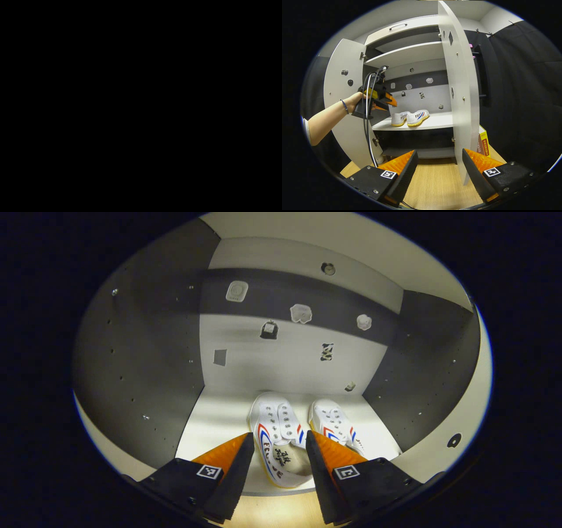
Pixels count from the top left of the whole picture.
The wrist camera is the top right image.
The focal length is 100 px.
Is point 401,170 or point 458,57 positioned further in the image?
point 458,57

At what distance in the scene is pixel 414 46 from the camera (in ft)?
1.291

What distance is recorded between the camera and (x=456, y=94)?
234 mm

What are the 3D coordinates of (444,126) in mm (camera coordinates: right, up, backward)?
(101, -114, -402)

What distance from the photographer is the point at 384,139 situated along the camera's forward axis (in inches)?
24.03

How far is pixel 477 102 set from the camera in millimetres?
124

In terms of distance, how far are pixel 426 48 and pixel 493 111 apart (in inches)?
33.96

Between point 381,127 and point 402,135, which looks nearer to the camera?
point 381,127

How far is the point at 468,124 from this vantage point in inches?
5.70

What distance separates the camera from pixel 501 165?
1.94 inches

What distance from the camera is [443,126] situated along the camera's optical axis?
1.320ft

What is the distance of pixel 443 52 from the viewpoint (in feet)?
1.613

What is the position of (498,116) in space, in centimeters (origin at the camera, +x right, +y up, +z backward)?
(77.2, -13.3, -70.8)

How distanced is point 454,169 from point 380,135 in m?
0.559

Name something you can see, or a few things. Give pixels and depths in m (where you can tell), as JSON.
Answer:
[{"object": "wooden floor", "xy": [434, 186]}, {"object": "shoe cabinet", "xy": [408, 52], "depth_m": 0.457}]

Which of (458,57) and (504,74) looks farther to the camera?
(504,74)

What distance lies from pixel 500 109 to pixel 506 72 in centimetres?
43.9

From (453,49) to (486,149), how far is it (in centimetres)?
55.5
